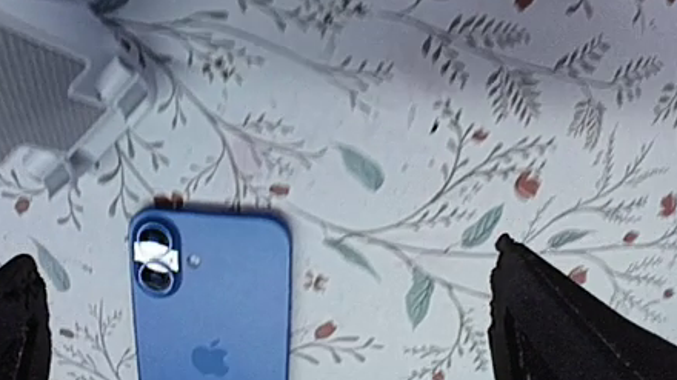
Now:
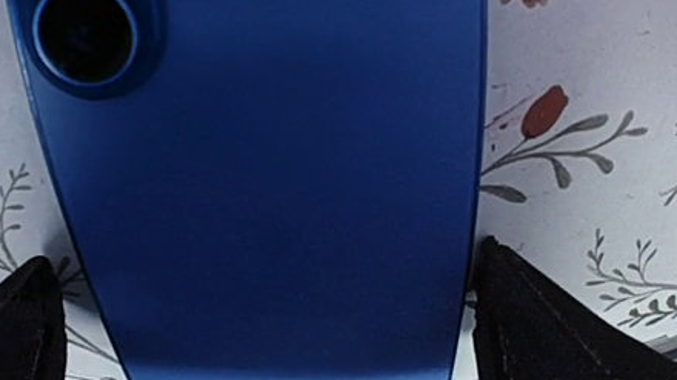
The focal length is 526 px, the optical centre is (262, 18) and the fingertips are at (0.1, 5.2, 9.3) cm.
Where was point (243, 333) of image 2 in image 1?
out of view
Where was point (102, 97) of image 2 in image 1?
[157, 297]
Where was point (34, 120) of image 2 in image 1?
[131, 299]
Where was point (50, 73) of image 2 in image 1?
[141, 286]
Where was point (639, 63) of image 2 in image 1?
[375, 318]
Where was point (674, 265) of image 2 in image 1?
out of view
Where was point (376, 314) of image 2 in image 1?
out of view
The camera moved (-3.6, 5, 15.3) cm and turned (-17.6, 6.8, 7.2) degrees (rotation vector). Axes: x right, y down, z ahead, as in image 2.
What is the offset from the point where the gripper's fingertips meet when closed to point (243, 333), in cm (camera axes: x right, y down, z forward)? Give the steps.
Same point in image 1: out of view, so can't triangulate
Estimated depth ≈ 8.9 cm
Right of the camera ≈ -0.4 cm
Down from the camera ≈ 6.1 cm
Offset = (right, down, depth) - fingertips = (-0.4, 6.1, 8.9) - (0.1, 5.2, 9.3) = (-0.5, 0.9, -0.4) cm
Between the fingers? yes
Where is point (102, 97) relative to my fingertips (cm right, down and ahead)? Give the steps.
Same point in image 1: (157, 297)
Lens distortion: too large to triangulate
Estimated depth ≈ 7.5 cm
Right of the camera = (x - centre x) × depth / focal length = (102 - 262) × 7.5 / 526 = -2.3 cm
Down from the camera = (y - centre y) × depth / focal length = (97 - 18) × 7.5 / 526 = 1.1 cm
Offset = (right, down, depth) - fingertips = (-2.3, 1.1, 7.5) - (0.1, 5.2, 9.3) = (-2.4, -4.1, -1.8) cm
Between the fingers? no
